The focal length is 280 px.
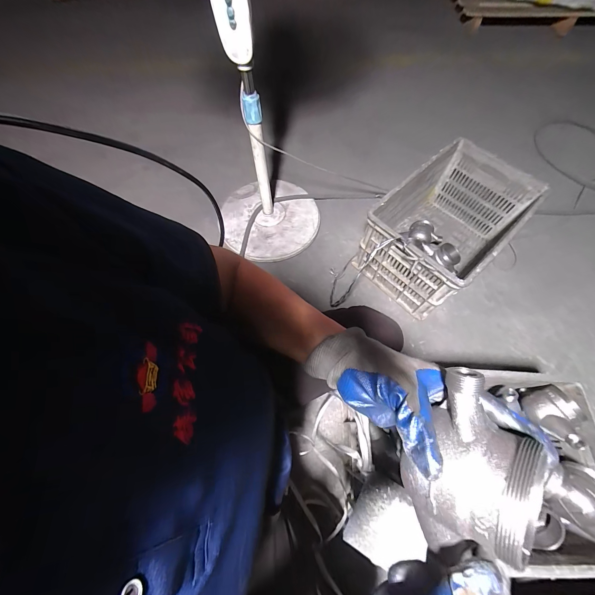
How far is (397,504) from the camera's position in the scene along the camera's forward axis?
1.574 ft

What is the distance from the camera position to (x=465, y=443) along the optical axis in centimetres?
18.7

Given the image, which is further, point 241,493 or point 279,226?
point 279,226

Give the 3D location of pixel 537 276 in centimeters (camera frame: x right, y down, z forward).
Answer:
(81.2, -7.2, 93.2)

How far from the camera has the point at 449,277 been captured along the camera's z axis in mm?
674

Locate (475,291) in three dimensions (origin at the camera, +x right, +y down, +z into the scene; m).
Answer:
(0.594, -0.020, 0.920)

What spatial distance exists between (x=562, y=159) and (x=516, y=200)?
56.5 centimetres

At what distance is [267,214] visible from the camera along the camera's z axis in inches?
39.46

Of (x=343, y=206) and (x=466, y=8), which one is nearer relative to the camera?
(x=343, y=206)

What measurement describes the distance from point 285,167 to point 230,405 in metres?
1.05

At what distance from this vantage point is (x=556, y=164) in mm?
1122

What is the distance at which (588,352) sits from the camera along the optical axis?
84.2 cm

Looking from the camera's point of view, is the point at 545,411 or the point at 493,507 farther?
the point at 545,411

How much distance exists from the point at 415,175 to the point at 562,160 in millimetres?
837

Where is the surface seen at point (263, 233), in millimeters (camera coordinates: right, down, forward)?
(-122, -229, 990)

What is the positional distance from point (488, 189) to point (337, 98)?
0.74 m

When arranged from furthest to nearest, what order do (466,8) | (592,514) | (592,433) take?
(466,8), (592,433), (592,514)

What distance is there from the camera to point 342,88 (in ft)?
3.84

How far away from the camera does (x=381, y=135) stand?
4.059 ft

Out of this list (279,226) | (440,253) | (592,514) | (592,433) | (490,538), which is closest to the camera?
(490,538)

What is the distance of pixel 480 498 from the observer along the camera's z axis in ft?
0.56

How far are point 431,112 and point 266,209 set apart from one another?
2.784ft

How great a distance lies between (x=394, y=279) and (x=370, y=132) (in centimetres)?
78.4
